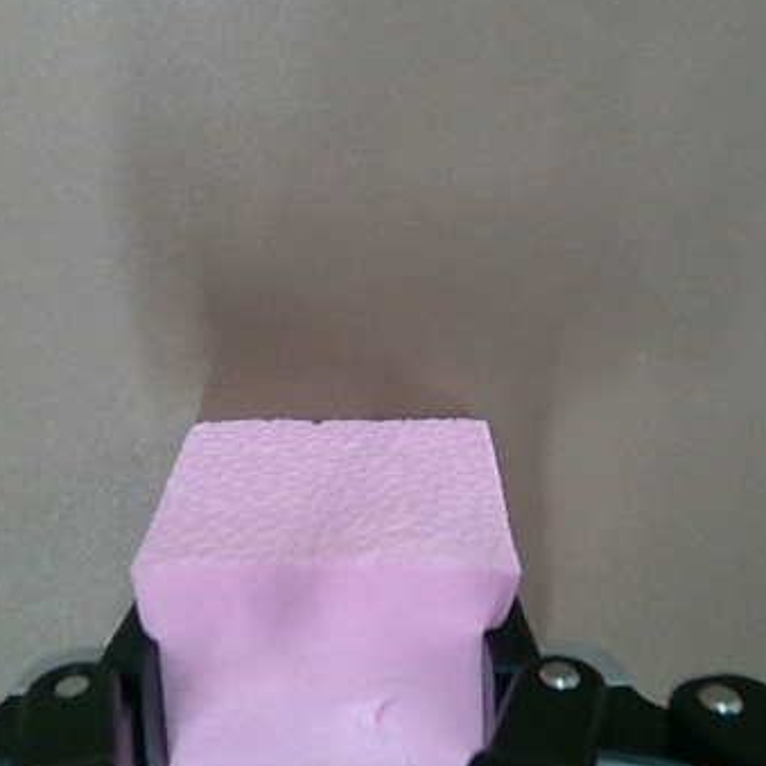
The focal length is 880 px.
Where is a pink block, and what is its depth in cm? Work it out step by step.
Pixel: (326, 568)
Endpoints: (143, 619), (500, 619)
Size in the image = 500 − 143 = 357 px
Real size ≈ 5.2 cm
Distance from the camera = focal length × real size / size in the image = 880 × 5.2 / 357 = 12.8 cm
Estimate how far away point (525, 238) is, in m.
0.178
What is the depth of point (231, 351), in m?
0.179
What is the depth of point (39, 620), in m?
0.186
